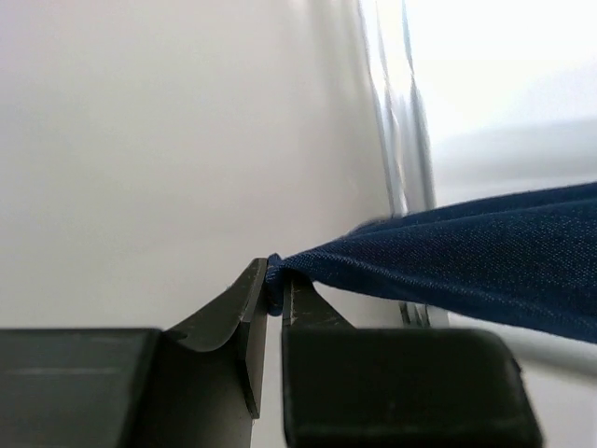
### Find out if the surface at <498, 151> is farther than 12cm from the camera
Yes

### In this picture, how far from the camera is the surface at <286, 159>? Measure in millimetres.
Close to 272mm.

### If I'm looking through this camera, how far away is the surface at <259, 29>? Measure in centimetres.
Depth: 24.5cm.

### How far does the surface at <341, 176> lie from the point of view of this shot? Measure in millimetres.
329mm or so.

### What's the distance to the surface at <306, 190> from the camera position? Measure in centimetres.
29.1cm.

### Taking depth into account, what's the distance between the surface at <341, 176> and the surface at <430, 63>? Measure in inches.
Estimated: 4.4in.

